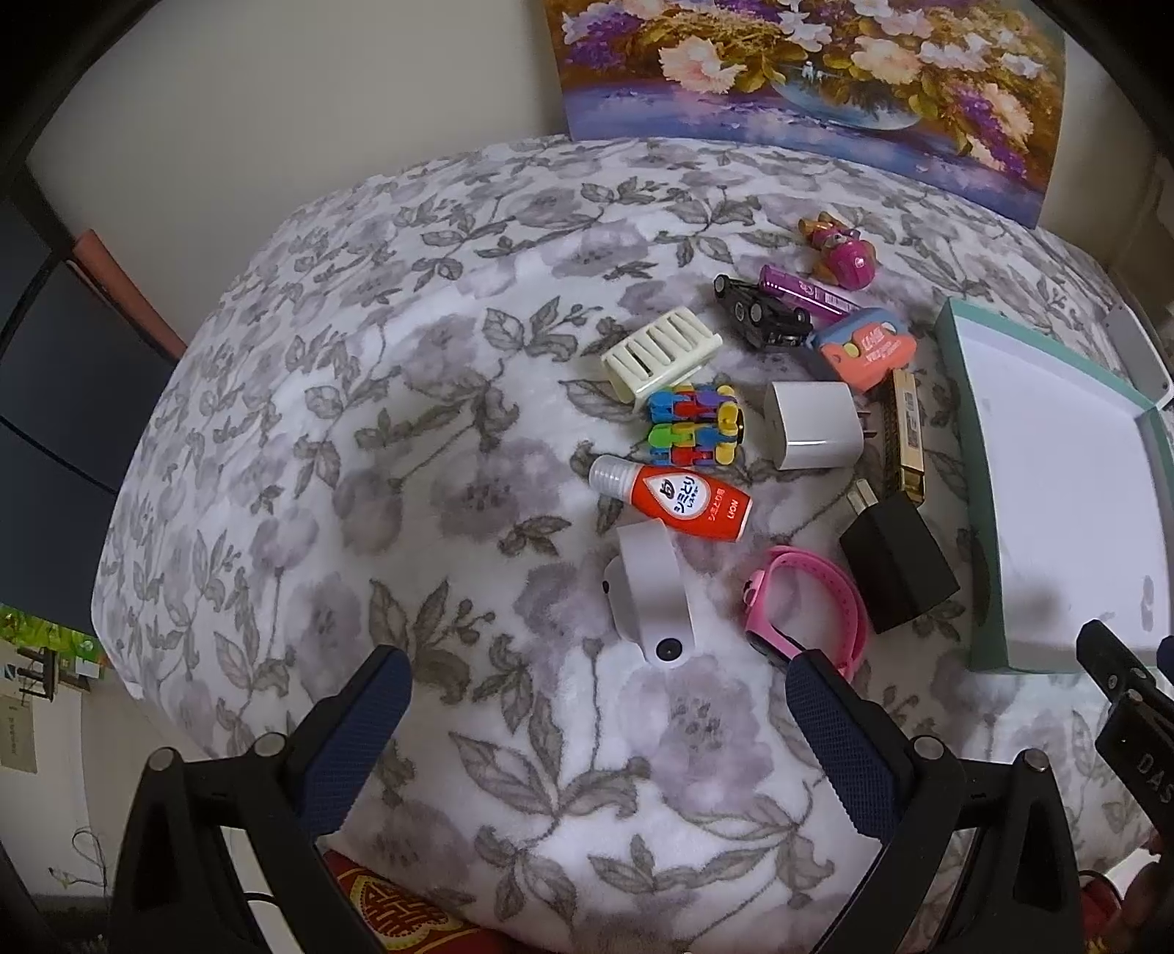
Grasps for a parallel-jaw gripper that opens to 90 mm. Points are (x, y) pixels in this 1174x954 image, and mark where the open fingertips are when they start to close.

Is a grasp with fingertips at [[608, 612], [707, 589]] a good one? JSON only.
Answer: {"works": true}

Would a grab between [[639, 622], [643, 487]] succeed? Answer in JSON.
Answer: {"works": false, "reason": "finger_hits_object"}

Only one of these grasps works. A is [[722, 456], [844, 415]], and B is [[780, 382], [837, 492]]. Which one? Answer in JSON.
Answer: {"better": "B", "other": "blocked"}

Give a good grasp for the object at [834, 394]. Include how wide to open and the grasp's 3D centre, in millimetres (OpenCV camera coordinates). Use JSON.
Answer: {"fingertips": [[751, 380], [862, 495]], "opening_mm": 83, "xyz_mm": [106, -41, 205]}

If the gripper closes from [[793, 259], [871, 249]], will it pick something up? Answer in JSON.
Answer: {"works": true}

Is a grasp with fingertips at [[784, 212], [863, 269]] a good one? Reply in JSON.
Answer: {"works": false, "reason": "finger_hits_object"}

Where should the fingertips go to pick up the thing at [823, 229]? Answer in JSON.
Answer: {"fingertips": [[781, 253], [881, 251]]}

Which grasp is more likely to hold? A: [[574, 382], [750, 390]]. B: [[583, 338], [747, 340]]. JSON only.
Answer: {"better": "A", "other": "slips"}

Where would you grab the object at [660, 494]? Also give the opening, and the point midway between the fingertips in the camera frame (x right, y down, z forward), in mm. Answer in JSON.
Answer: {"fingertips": [[599, 427], [764, 422]], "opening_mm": 81, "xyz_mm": [42, -44, 210]}

